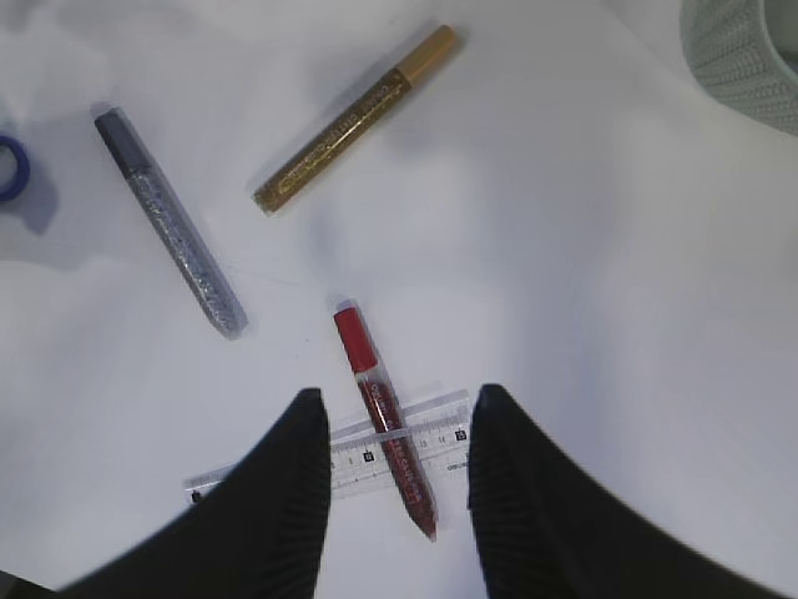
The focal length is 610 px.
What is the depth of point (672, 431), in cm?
32.6
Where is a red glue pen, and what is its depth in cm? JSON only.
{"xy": [367, 367], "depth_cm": 31.9}
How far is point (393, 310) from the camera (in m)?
0.326
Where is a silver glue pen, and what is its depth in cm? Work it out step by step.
Position in the image: (151, 187)
Edges: (105, 112), (238, 335)
Apparent size = √((238 - 105)² + (335 - 112)²) = 260 px
Real size ≈ 13.2 cm
Depth = focal length · real size / apparent size = 610 · 13.2 / 260 = 31.0 cm
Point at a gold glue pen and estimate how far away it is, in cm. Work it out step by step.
Position in the image: (430, 53)
Edges: (261, 205), (453, 33)
Apparent size = √((453 - 261)² + (205 - 33)²) = 258 px
Real size ≈ 12.9 cm
Depth = focal length · real size / apparent size = 610 · 12.9 / 258 = 30.5 cm
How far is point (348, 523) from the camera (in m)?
0.339
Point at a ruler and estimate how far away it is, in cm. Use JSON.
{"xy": [439, 421], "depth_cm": 32.3}
